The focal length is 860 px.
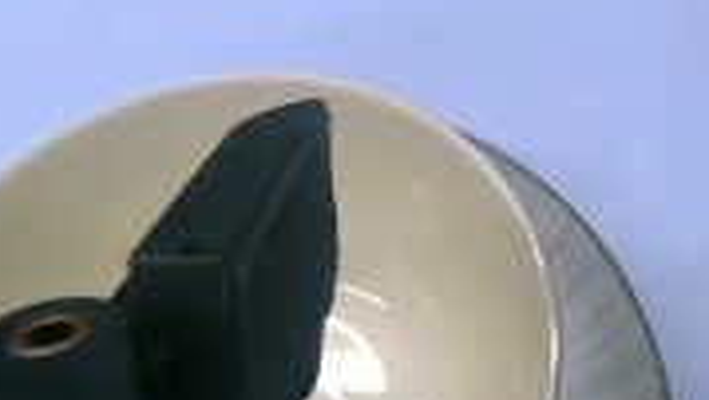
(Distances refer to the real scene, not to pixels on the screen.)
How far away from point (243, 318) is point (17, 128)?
9.35 inches

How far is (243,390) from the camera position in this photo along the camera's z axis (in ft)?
0.240

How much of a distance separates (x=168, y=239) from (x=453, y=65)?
8.66 inches

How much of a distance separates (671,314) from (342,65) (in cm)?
13.1

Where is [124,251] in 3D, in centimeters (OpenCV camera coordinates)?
(-4.9, 1.1, 20.2)

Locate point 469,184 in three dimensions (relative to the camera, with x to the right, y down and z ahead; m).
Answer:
(0.024, -0.003, 0.179)

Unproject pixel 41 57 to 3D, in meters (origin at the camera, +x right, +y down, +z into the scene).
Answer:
(-0.103, -0.048, 0.303)

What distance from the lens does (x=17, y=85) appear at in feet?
0.977

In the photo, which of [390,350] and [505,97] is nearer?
[390,350]

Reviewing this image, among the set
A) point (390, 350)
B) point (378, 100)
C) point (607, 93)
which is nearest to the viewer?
point (378, 100)

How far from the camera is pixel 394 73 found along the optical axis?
0.931 feet

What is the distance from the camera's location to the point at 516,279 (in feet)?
0.572

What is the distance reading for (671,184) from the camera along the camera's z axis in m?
0.252

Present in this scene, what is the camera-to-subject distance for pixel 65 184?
0.189 meters

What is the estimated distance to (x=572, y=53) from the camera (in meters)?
0.281

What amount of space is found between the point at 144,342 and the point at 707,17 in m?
0.263

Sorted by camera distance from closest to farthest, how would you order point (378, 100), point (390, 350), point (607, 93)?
point (378, 100) < point (390, 350) < point (607, 93)

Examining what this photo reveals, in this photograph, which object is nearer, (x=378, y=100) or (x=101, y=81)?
(x=378, y=100)

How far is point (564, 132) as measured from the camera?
26.5cm

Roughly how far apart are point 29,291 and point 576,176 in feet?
0.493

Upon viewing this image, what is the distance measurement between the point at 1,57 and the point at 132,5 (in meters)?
0.045

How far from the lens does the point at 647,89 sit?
0.270 m

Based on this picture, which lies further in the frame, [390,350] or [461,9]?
[461,9]
